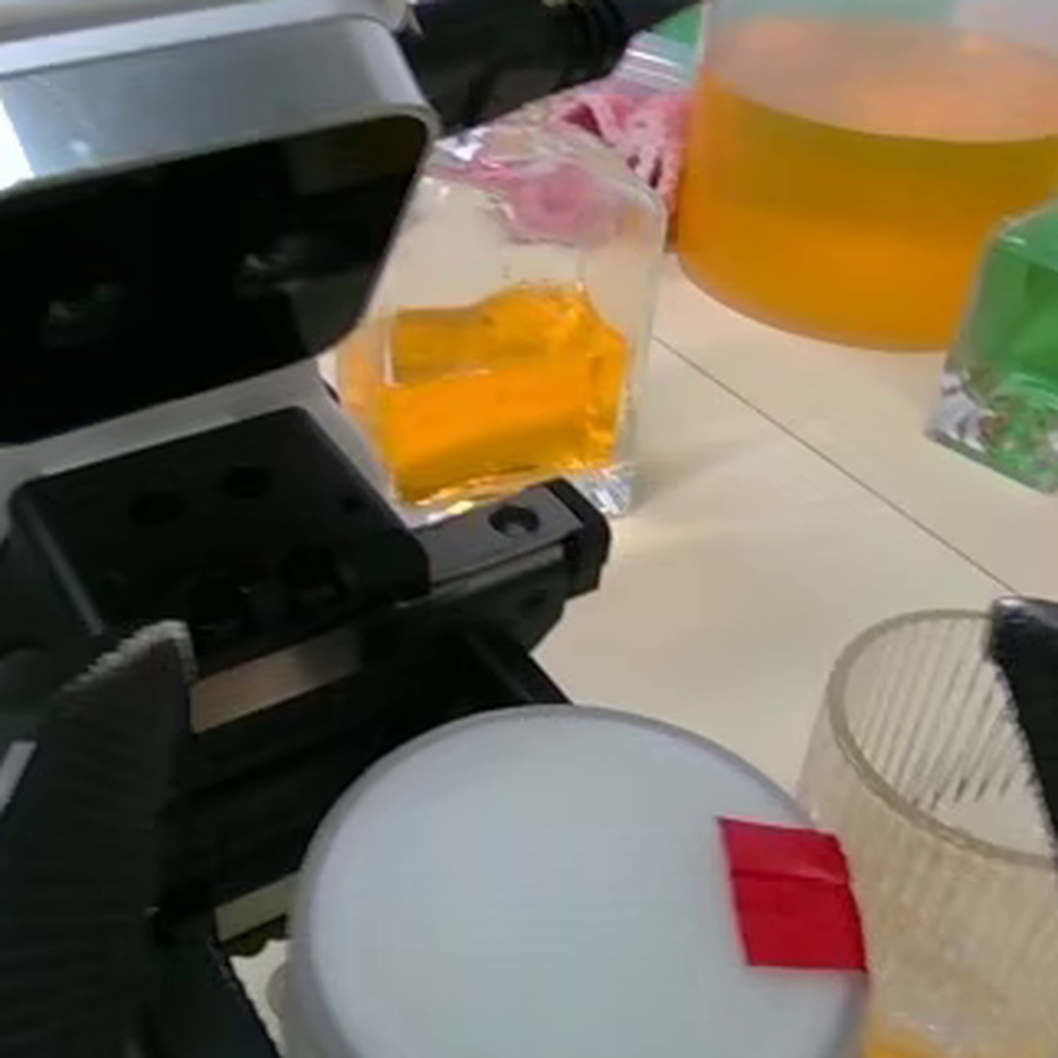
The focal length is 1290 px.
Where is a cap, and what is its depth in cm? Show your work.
Location: (578, 938)
Endpoints: (280, 1028), (859, 1028)
Span in the image = 859 − 280 = 579 px
Physical span ≈ 4.2 cm
Distance from the camera = focal length × physical span / span in the image = 1290 × 4.2 / 579 = 9.4 cm
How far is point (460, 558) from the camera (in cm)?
14.7
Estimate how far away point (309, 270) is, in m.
0.123
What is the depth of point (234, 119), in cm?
9.8
